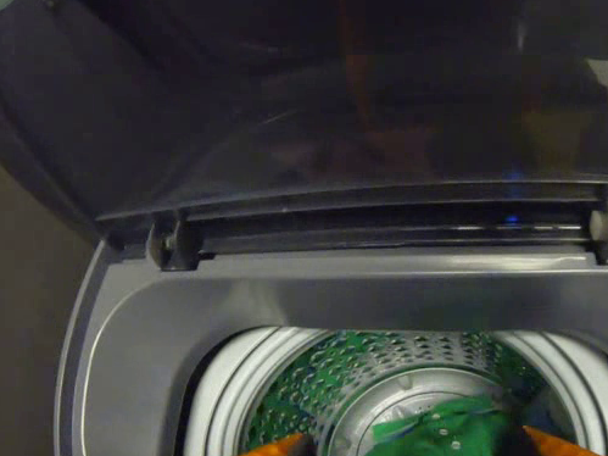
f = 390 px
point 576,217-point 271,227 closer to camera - Point 576,217
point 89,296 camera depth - 26 cm
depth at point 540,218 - 17 cm
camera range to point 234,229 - 24 cm
